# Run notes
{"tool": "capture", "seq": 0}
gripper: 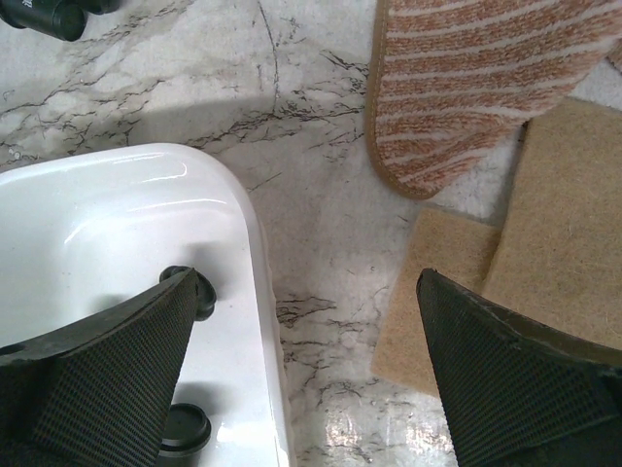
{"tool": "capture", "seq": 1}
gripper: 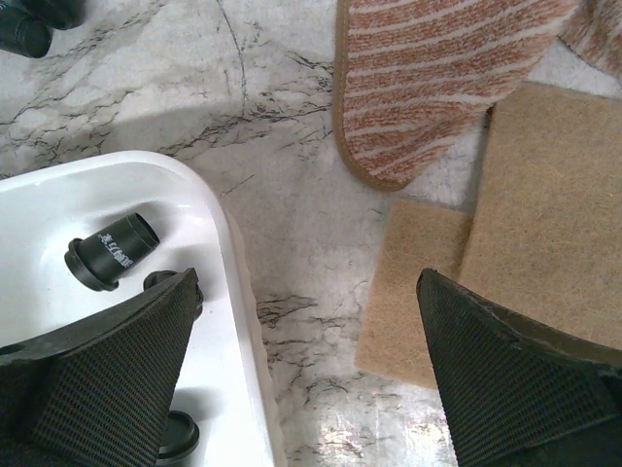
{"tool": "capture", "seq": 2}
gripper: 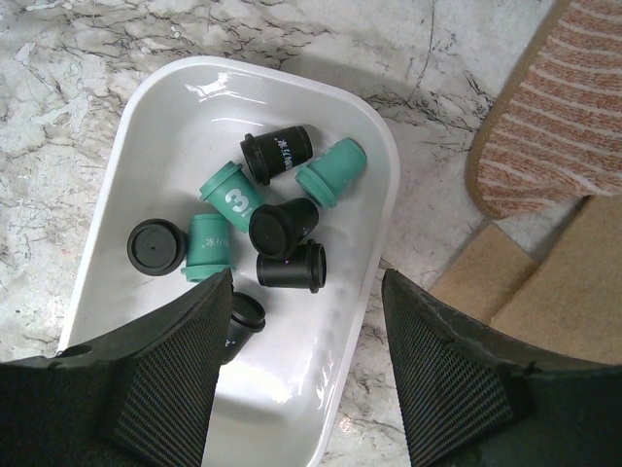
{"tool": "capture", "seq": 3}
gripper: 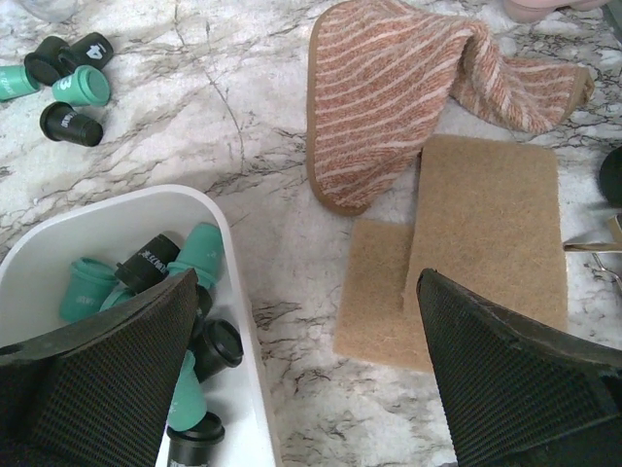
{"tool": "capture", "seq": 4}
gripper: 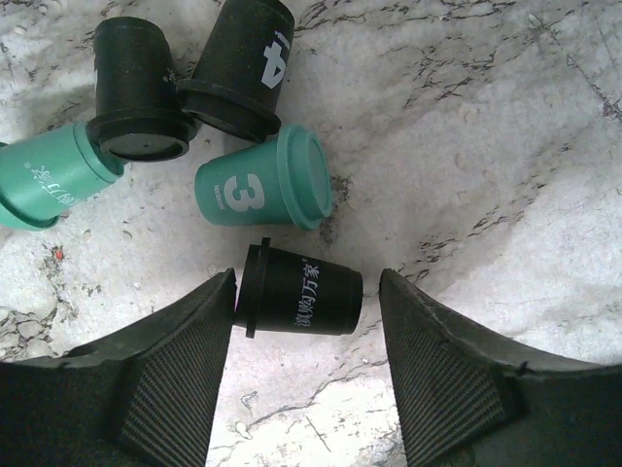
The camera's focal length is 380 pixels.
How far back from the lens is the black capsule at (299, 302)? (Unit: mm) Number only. 128
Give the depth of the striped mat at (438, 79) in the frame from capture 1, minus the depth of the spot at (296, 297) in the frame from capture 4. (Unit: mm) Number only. 78
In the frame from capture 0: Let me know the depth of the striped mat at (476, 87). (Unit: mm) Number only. 202
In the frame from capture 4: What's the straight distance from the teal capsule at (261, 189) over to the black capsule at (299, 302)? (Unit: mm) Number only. 39
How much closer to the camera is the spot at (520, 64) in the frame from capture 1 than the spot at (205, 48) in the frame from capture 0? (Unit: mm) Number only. 64
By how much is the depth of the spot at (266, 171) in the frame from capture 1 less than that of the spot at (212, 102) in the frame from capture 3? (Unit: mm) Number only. 117
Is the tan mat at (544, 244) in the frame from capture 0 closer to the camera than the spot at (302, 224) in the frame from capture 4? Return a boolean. false
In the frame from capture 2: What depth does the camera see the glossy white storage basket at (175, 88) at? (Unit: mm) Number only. 230
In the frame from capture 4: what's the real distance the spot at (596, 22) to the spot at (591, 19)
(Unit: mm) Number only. 2
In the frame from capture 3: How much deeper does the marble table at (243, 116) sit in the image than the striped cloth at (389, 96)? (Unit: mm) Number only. 52
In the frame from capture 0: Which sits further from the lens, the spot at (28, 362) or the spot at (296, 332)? spot at (296, 332)
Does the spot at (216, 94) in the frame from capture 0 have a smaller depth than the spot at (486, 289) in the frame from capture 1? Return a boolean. false
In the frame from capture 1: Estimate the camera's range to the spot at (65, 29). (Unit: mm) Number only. 250
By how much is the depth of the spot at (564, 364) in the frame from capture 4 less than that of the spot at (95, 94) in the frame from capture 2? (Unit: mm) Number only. 219
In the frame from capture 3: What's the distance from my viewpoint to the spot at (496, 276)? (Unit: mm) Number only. 251
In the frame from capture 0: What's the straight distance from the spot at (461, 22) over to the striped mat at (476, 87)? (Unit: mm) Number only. 38
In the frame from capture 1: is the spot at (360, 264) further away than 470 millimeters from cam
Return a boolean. false
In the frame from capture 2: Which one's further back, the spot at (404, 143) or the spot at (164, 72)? spot at (404, 143)
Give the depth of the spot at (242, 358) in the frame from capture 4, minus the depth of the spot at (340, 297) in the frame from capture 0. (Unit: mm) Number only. -60
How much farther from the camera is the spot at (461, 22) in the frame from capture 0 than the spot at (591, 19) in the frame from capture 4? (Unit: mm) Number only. 75
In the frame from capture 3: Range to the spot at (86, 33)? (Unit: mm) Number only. 406
